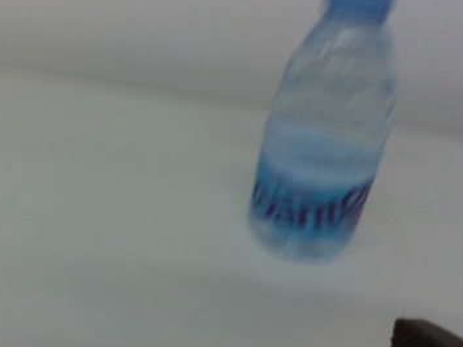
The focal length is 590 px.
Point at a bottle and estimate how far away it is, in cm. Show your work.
Pixel: (327, 125)
Opposite edges: (272, 107), (386, 141)
Size in the image = √((386 - 272)² + (141 - 107)²) = 119 px
Actual size ≈ 6.4 cm
Depth = focal length · actual size / size in the image = 590 · 6.4 / 119 = 31.7 cm
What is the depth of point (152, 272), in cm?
35.2
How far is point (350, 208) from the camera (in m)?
0.334
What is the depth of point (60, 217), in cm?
38.5
